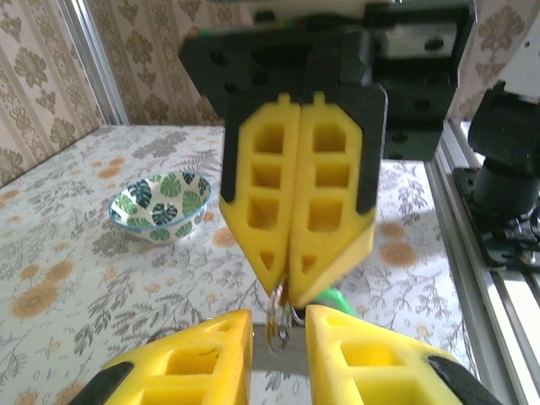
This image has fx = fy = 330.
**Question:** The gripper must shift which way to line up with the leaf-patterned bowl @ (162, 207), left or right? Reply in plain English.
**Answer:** The side of the gripper that the leaf-patterned bowl @ (162, 207) is on is the left.

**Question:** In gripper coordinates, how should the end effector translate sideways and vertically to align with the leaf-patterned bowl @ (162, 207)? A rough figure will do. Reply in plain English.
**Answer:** The sideways and vertical offset from the gripper's axis to the leaf-patterned bowl @ (162, 207) is 15 centimetres to the left and 13 centimetres down.

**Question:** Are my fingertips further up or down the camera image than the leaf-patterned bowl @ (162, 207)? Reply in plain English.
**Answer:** The fingertips are further down in the camera image.

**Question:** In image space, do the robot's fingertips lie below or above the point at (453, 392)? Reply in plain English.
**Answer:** In the frame, the robot's fingertips are above the point at (453, 392).

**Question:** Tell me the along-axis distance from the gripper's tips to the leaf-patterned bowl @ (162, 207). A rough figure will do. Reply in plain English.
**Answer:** The gripper's remaining advance to be level with the leaf-patterned bowl @ (162, 207) is 33 centimetres.

